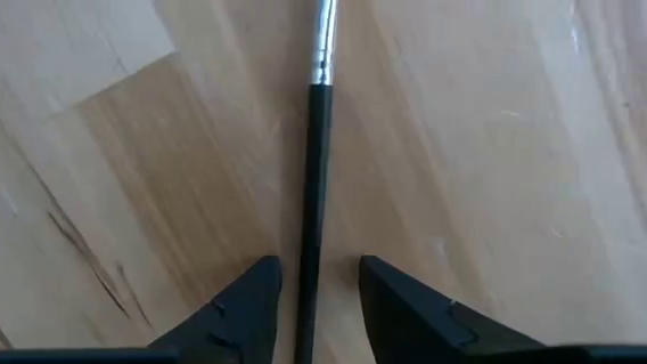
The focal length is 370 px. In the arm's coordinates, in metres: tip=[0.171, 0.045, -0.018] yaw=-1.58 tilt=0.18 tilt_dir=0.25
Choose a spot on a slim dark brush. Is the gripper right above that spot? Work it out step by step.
Slim dark brush: pixel (314, 171)
Going straight down, the gripper lands at: (324, 269)
Offset right in the picture ≈ -0.003 m
Offset up in the picture ≈ 0.030 m
Picture right, in the arm's axes = (cos(yaw), sin(yaw)) = (cos(-1.58), sin(-1.58)) = (-0.009, -1.000)
Picture up, in the arm's axes = (-sin(yaw), cos(yaw)) = (1.000, -0.009)
Move = offset right · picture right + offset up · picture up = -0.003 · (-0.009, -1.000) + 0.030 · (1.000, -0.009) = (0.030, 0.003) m
Target = tip + move = (0.171, 0.045) + (0.030, 0.003) = (0.201, 0.048) m
Distance to move = √(0.030² + 0.003²) = 0.030 m
Lined up (within 0.02 m)? 0.030 ≥ 0.02, so no
